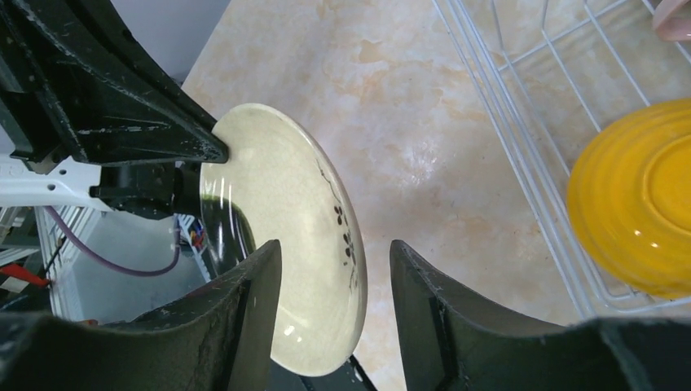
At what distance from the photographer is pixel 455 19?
34.4 cm

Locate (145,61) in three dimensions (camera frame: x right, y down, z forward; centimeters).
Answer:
(-11.1, -7.5, 19.3)

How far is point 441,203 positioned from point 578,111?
13.1 cm

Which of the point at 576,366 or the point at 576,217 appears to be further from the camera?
the point at 576,217

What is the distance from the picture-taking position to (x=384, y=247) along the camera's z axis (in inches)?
13.88

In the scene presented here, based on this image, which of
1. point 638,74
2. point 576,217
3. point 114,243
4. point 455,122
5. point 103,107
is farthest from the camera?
point 114,243

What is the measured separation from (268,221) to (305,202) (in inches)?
1.52

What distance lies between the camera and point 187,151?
0.693 feet

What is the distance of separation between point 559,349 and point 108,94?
226mm

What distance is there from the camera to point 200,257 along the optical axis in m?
0.515

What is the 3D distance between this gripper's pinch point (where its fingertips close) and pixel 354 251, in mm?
12

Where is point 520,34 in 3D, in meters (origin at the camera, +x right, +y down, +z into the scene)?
(0.155, -0.145, 0.310)

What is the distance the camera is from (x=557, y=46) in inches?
11.50

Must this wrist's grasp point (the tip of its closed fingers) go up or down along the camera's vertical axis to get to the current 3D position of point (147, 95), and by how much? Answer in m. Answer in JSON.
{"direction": "up", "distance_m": 0.075}

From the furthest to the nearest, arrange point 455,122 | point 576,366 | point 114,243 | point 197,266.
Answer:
1. point 114,243
2. point 197,266
3. point 455,122
4. point 576,366

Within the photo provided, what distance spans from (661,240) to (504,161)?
0.425 feet

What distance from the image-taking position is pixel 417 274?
102 mm

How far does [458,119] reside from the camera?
0.331m

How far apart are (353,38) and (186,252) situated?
0.391 meters

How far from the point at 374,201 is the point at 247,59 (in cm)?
32.5

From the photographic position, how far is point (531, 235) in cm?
28.1

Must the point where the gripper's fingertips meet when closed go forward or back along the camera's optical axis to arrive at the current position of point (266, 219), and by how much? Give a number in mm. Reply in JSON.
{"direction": "forward", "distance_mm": 66}

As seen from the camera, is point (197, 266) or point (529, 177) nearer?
point (529, 177)

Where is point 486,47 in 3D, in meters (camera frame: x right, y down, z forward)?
(0.129, -0.138, 0.322)

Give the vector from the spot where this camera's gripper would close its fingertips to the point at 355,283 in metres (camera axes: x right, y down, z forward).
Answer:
(0.009, 0.019, 0.013)

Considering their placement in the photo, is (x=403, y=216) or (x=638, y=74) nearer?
(x=638, y=74)

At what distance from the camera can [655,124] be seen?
0.669 feet
